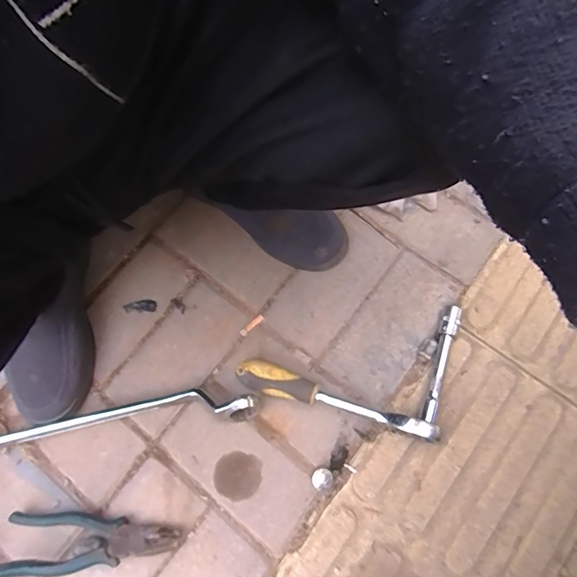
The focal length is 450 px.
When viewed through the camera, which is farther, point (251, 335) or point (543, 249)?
point (251, 335)

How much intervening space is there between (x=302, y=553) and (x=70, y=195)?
17.54 inches

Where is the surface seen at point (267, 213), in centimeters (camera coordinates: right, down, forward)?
(-2.7, -9.7, 57.4)

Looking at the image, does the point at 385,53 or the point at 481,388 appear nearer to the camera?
the point at 385,53

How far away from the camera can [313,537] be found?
1.691ft

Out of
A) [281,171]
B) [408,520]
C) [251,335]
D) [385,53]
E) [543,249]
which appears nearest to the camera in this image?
[543,249]

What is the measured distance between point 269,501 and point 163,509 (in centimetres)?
12.5

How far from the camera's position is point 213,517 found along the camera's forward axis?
53.5 centimetres

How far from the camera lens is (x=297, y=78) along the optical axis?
260mm

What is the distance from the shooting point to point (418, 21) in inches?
6.52

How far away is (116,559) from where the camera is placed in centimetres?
50.8

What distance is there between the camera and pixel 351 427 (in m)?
0.55

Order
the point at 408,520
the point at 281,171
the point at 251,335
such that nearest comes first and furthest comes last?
the point at 281,171
the point at 408,520
the point at 251,335

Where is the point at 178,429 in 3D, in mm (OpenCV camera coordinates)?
(-135, 175, 565)

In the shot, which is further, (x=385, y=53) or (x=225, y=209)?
(x=225, y=209)

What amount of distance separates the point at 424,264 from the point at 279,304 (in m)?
0.20

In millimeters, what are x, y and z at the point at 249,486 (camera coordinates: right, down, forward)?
(-46, 234, 537)

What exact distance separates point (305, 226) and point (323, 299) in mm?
100

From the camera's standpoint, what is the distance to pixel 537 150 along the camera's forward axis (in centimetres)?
13.2

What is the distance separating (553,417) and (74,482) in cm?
58.5

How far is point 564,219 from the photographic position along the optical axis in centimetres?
12.8

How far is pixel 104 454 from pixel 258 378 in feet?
0.70

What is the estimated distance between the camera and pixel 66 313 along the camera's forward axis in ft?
1.88
